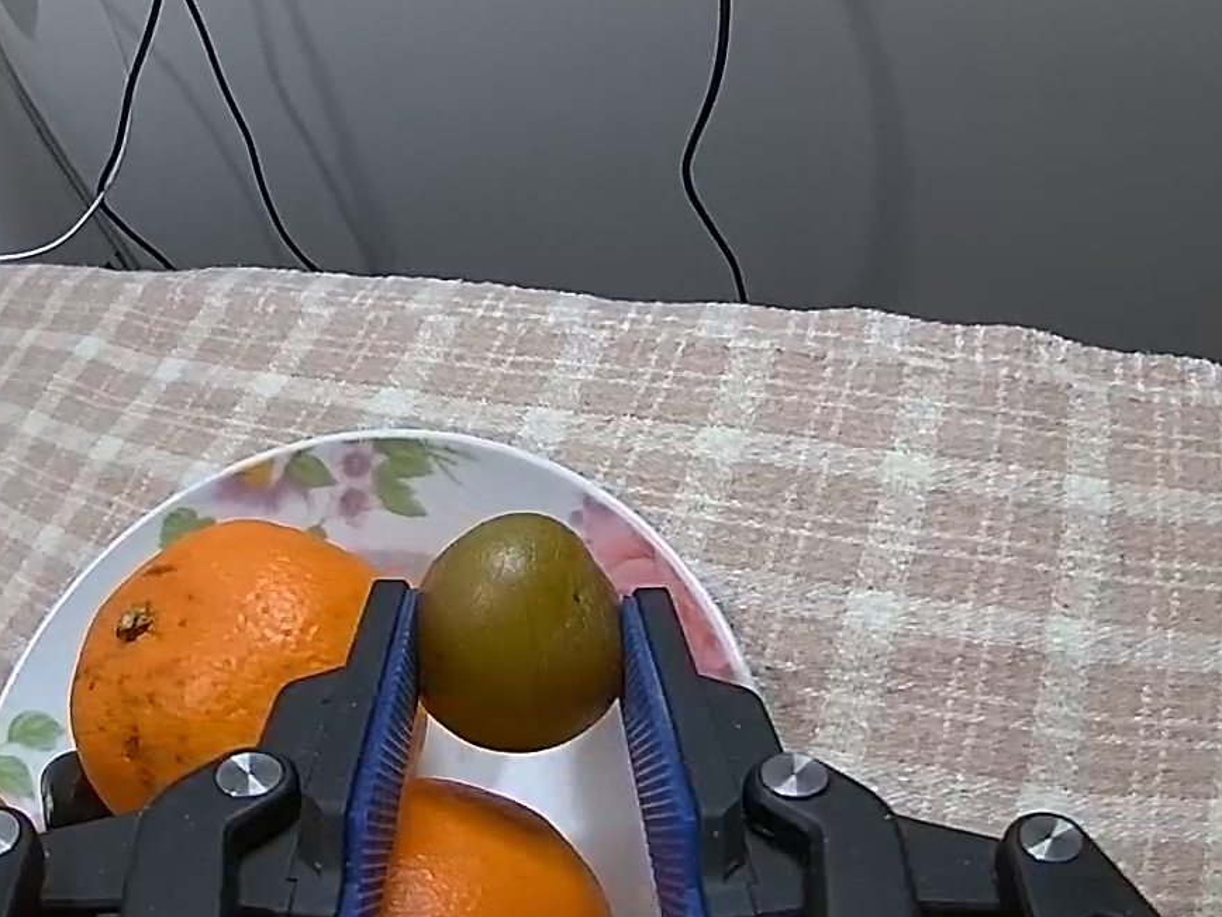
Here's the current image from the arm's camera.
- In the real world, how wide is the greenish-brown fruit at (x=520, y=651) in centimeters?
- 2.7 cm
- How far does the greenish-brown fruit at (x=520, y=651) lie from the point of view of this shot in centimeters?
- 10.7 cm
